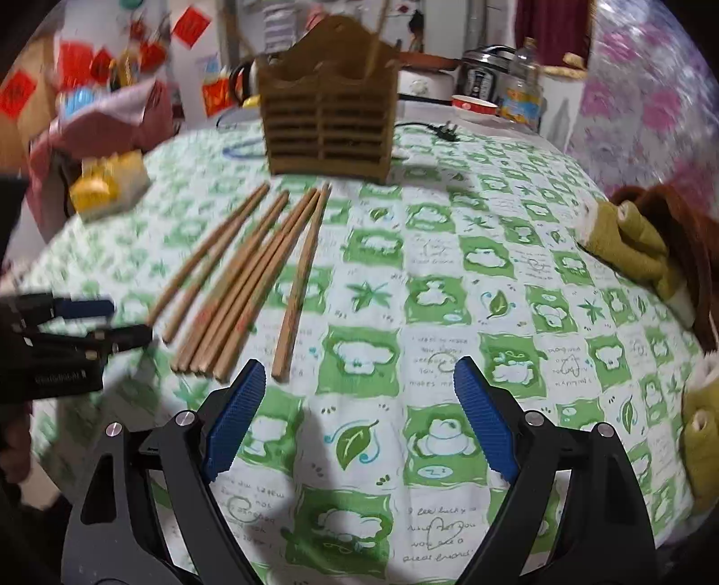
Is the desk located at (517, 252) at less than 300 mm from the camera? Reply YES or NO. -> YES.
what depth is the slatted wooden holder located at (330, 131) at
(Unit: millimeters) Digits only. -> 252
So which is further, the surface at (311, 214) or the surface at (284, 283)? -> surface at (311, 214)
